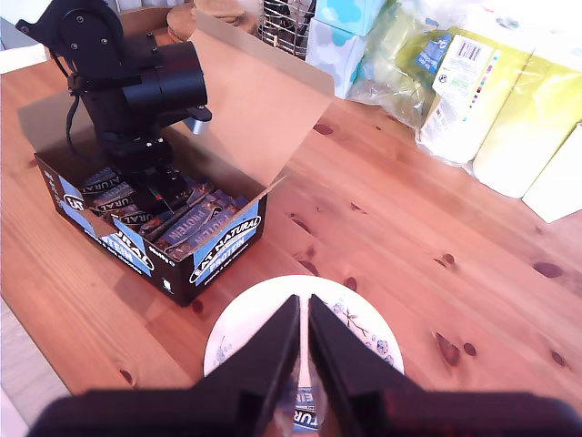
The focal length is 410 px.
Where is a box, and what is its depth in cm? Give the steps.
Position in the image: (334, 49)
Edges: (307, 52), (357, 68)
Size in the image = √((357 − 307)² + (68 − 52)²) = 52 px
Actual size ≈ 10.1 cm
Distance = focal length × actual size / size in the image = 410 × 10.1 / 52 = 79.6 cm
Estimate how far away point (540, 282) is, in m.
0.552
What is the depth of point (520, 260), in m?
0.574
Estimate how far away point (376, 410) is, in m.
0.056
